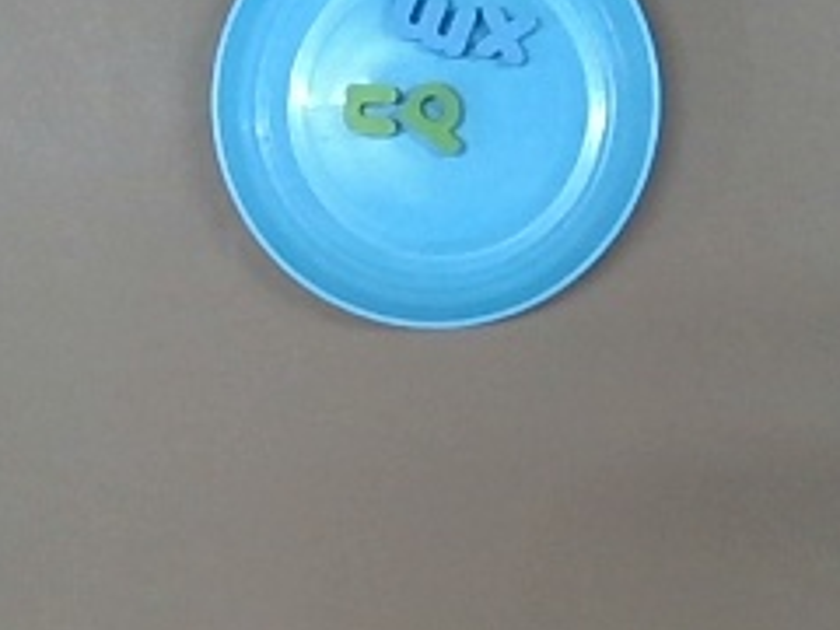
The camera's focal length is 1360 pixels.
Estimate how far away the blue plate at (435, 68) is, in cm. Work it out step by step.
Physical span ≈ 19.9 cm
Edges: (215, 101), (659, 101)
Span in pixels = 659 - 215 = 444 px
Depth = focal length × physical span / span in pixels = 1360 × 19.9 / 444 = 61.0 cm
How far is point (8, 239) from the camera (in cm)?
64.1
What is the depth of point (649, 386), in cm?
64.0
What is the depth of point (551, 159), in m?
0.62
